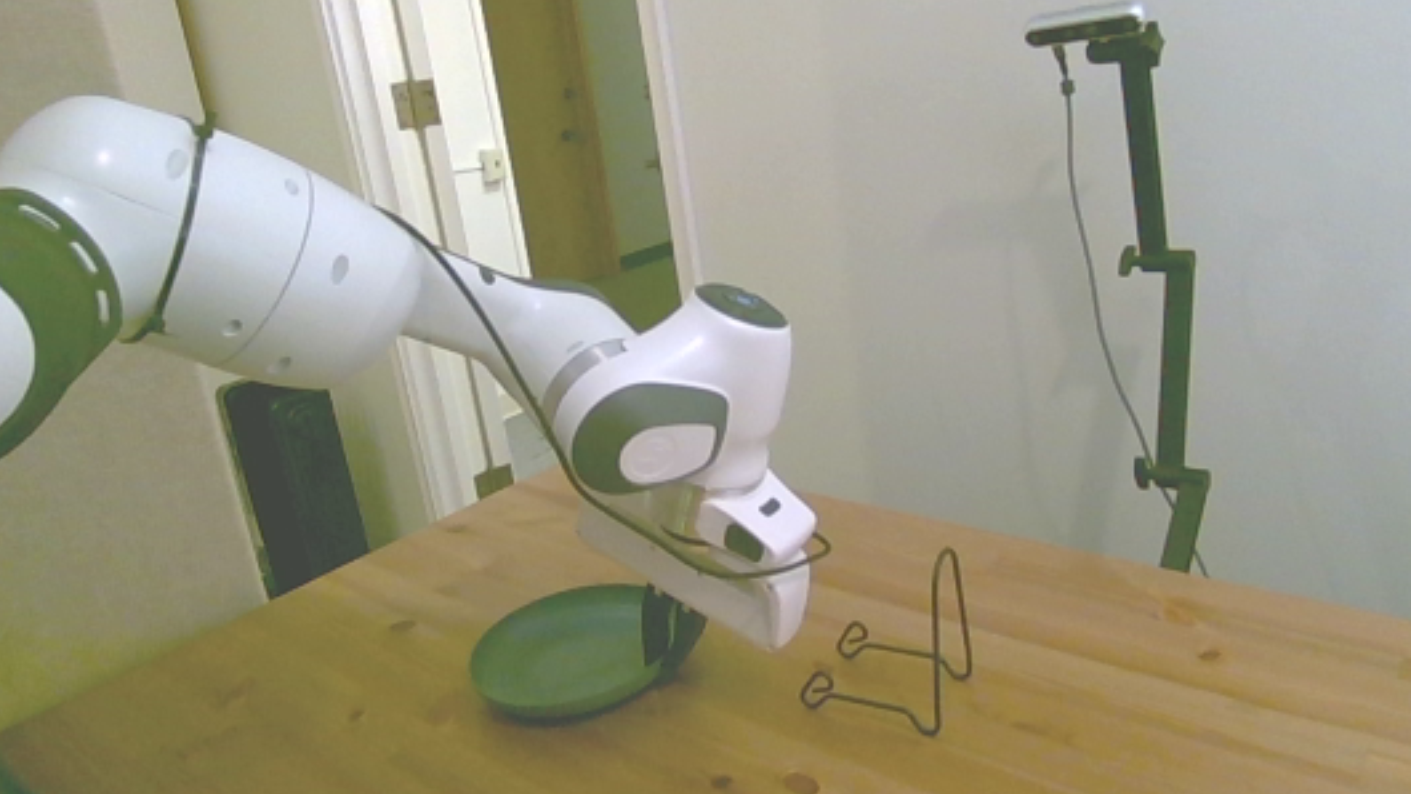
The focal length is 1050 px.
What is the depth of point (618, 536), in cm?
82.9
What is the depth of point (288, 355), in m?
0.50
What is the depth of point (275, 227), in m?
0.48
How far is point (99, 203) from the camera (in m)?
0.43
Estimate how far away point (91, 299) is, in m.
0.41
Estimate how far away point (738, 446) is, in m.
0.73
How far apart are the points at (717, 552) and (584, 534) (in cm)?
13.8
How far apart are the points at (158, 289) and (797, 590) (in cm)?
47.2
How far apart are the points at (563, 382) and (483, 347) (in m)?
0.07
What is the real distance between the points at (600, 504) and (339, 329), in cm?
36.0
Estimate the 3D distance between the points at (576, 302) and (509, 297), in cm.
4.9
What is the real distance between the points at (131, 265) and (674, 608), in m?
0.50
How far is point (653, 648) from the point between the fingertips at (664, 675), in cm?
3.4
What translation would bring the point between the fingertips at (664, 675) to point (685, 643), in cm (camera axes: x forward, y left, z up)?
-4.0, -2.0, 3.8
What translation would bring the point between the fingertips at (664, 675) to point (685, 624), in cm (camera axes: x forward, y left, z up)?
-4.5, -2.0, 5.5
